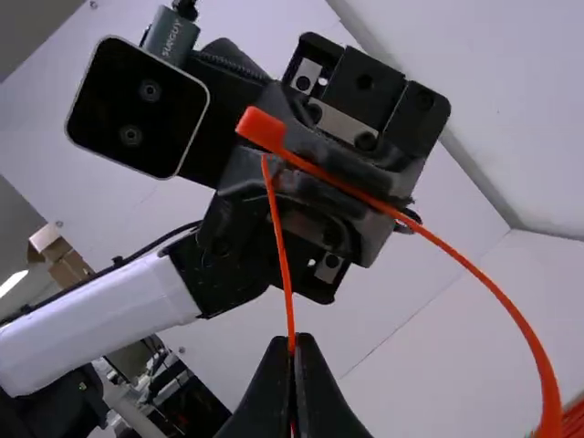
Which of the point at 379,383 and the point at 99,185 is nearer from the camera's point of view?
the point at 379,383

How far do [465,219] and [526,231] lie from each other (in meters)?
0.129

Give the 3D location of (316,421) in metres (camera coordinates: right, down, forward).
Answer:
(0.004, 0.031, 0.056)

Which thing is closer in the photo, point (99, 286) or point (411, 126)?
point (411, 126)

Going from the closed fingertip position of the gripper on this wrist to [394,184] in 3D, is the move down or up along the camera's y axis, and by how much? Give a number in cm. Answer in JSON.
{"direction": "up", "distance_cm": 4.2}

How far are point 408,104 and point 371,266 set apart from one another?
0.710m

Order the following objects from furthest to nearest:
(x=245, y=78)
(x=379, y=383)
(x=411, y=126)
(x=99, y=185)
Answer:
(x=99, y=185), (x=379, y=383), (x=245, y=78), (x=411, y=126)

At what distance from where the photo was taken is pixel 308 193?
7.3 centimetres

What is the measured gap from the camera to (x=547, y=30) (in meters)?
0.430

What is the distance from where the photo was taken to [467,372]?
1.900ft

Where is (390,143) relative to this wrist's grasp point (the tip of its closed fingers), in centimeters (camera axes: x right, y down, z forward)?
(3.4, -6.3, 3.2)

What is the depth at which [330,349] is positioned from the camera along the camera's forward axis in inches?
32.74

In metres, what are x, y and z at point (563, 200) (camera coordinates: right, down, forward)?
(0.480, -0.041, 0.628)

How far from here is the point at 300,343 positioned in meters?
0.085

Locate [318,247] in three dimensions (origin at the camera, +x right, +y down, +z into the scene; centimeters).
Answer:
(1.1, 1.1, 15.9)

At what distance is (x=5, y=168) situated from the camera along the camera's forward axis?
2.556 ft

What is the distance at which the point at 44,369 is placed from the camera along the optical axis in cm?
26.6

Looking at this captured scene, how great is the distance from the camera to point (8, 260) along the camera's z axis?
10.620ft

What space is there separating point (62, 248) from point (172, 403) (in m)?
1.658

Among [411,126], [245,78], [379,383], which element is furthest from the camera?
[379,383]

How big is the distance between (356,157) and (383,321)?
2.693ft

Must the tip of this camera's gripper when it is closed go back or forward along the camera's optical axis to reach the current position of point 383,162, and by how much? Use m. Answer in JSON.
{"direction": "forward", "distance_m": 0.026}

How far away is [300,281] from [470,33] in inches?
21.83

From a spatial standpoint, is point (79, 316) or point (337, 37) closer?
point (79, 316)

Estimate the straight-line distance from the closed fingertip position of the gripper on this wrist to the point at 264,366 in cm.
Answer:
2.2

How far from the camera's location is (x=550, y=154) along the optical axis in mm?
574

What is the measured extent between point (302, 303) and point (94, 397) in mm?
529
